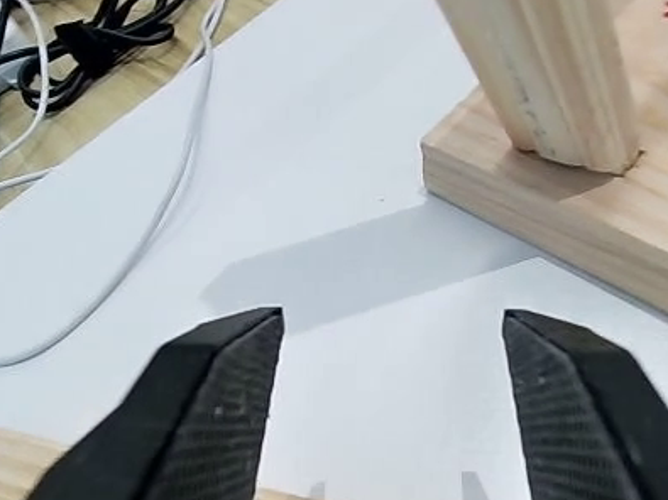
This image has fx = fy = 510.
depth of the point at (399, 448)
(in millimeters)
about 149 millimeters
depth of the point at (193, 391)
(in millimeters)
about 68 millimeters
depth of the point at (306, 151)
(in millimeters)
about 247 millimeters
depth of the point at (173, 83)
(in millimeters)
about 321 millimeters
